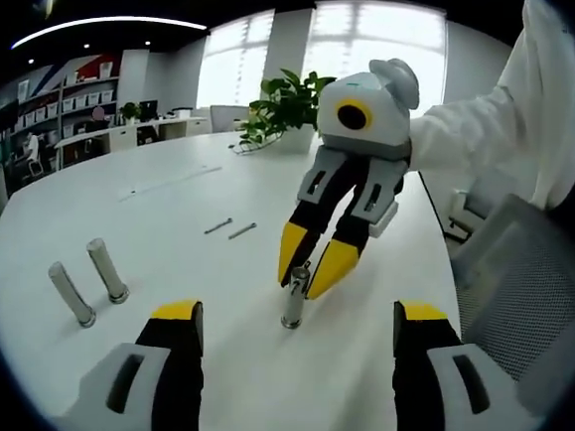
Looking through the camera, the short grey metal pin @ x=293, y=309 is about 156 millimeters away.
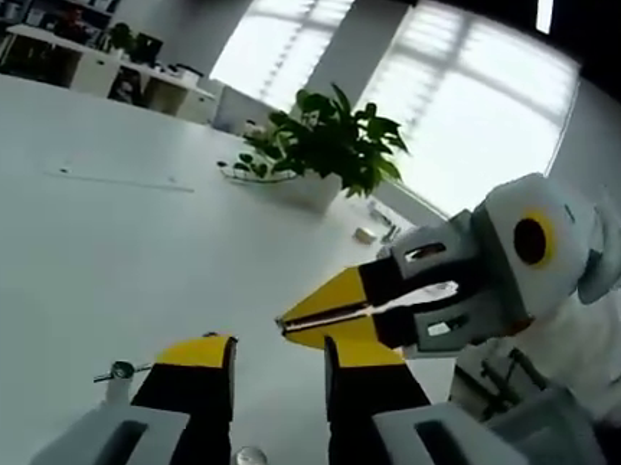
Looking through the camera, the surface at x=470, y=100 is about 2159 millimeters away.
